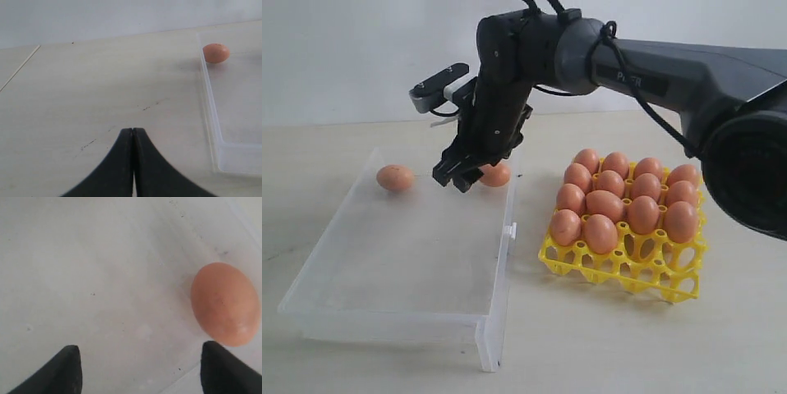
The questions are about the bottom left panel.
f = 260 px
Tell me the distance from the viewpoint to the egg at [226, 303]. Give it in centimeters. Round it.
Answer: 16
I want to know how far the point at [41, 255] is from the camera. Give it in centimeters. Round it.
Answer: 21
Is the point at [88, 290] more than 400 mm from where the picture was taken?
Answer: no
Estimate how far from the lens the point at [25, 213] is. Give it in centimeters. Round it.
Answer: 21
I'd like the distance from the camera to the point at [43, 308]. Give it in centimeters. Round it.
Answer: 21
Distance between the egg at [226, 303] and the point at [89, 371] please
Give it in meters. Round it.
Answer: 0.12
